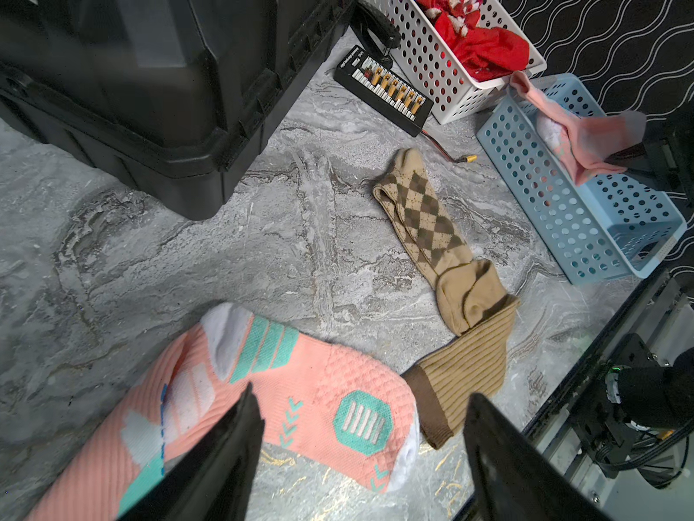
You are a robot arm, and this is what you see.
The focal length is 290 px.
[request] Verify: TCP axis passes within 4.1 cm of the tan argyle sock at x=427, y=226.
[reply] no
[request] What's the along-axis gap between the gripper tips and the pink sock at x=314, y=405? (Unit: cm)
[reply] 9.6 cm
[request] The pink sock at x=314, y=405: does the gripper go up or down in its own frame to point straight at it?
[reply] down
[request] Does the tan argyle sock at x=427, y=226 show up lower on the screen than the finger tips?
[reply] no
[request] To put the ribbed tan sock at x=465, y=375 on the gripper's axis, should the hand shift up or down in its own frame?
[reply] down
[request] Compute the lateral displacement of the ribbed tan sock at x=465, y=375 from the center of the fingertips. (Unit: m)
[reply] 0.107 m right
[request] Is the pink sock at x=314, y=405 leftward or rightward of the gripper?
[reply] left
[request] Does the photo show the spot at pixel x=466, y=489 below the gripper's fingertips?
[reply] yes
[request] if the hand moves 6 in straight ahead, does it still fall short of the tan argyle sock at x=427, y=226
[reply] yes
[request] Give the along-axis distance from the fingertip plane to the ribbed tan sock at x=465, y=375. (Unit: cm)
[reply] 15.8 cm
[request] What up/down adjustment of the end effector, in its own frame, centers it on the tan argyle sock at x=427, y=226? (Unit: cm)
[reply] 5.5 cm down
